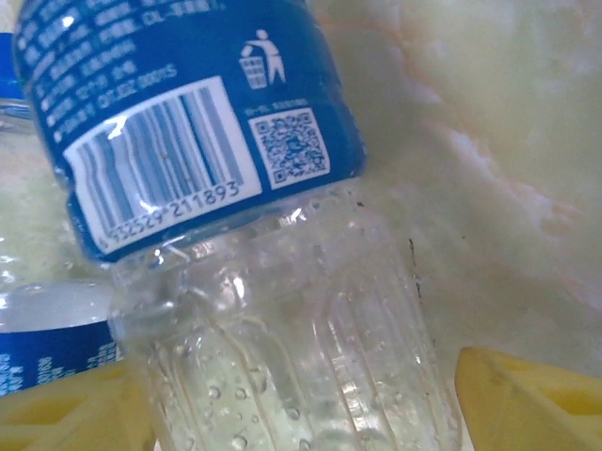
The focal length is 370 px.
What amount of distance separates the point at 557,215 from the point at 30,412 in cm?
13.0

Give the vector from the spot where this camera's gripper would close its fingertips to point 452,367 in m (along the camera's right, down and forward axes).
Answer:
(0.043, 0.006, 0.015)

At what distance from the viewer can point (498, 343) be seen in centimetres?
10.5

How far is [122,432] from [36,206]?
0.102m

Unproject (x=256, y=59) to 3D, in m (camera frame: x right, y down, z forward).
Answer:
(-0.007, -0.026, 0.057)

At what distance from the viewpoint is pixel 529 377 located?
72 millimetres

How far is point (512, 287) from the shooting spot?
103 mm

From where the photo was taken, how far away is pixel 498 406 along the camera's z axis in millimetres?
73

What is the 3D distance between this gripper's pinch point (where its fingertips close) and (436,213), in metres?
0.056

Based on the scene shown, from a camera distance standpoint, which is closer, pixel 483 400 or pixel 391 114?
pixel 483 400

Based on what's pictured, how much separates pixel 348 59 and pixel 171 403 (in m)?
0.104

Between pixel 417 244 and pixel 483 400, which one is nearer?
pixel 483 400

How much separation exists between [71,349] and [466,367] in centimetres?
9.3

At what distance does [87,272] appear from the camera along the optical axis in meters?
0.134

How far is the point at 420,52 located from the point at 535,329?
0.278ft

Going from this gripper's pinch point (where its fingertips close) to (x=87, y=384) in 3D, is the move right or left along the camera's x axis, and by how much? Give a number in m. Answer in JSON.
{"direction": "left", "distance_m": 0.046}

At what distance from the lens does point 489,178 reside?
0.101 meters

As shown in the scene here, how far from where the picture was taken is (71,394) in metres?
0.071

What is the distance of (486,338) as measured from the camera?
0.105 meters

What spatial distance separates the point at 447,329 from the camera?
4.23 inches

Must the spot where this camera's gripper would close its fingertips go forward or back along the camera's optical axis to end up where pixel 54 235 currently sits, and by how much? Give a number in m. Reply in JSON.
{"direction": "forward", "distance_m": 0.043}

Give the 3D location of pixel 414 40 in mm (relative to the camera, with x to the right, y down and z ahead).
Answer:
(31, -52, 103)

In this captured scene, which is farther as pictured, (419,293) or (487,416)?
(419,293)

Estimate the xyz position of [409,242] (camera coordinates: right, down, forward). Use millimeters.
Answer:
(31, 5, 108)
